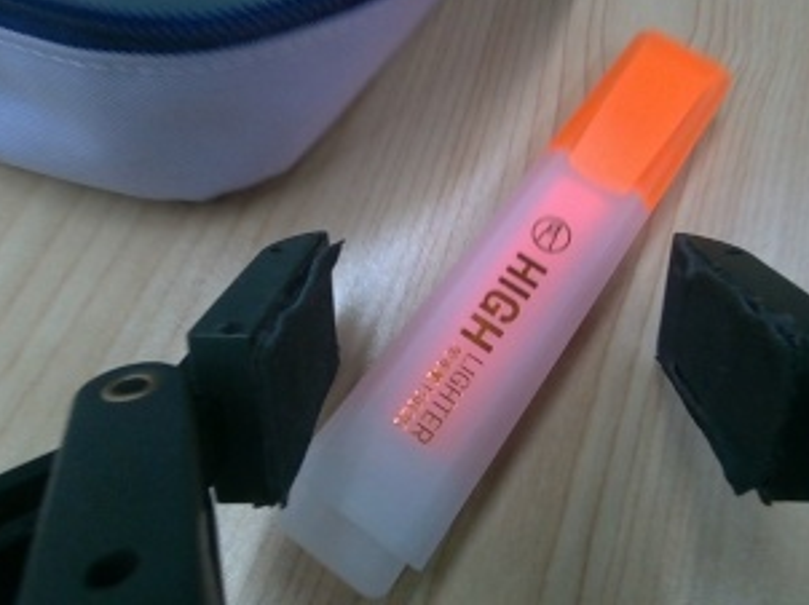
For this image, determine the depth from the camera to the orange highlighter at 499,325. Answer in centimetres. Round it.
Around 10 cm.
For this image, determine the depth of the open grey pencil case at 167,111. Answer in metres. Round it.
It's about 0.09 m away.
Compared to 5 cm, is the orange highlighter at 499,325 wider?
no
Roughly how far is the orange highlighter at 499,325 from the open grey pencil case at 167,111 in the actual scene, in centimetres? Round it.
Roughly 6 cm in a straight line.
